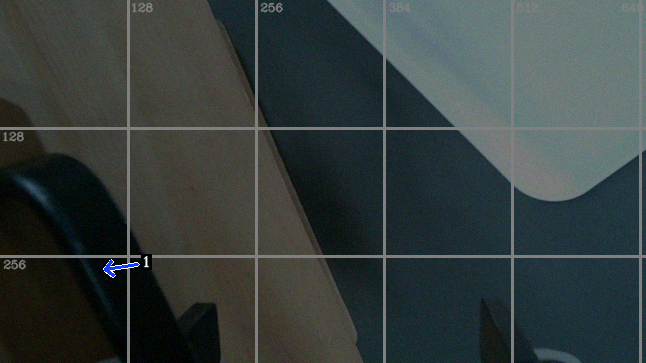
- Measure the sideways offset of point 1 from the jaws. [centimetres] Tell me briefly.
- It's 4.5 cm to the left.
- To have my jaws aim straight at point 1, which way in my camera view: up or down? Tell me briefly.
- Direction: up.
